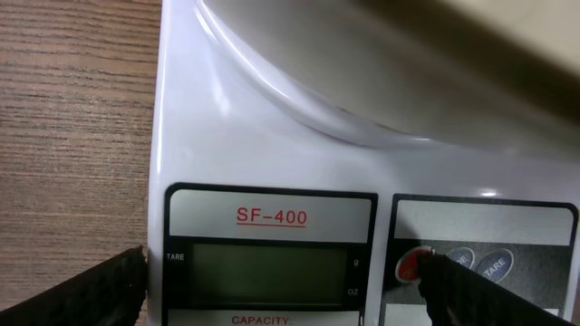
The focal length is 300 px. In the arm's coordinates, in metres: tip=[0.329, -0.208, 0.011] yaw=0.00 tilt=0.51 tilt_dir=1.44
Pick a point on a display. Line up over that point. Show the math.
Display: at (258, 276)
Where the gripper would land: (287, 267)
Gap right in the image ≈ -0.009 m
Gap up in the image ≈ -0.003 m
Image right, in the arm's axes = (cos(yaw), sin(yaw)) = (cos(0.00), sin(0.00)) = (1.000, 0.000)
Image up, in the arm's axes = (-sin(yaw), cos(yaw)) = (0.000, 1.000)
Move = gap right × image right + gap up × image up = -0.009 × (1.000, 0.000) + (-0.003) × (0.000, 1.000) = (-0.009, -0.003) m
New position = tip + move = (0.329, -0.208) + (-0.009, -0.003) = (0.320, -0.211) m
Length of the move = √((-0.009)² + (-0.003)²) = 0.009 m
Lined up before moving (within 0.02 m)? 0.009 < 0.02, so yes
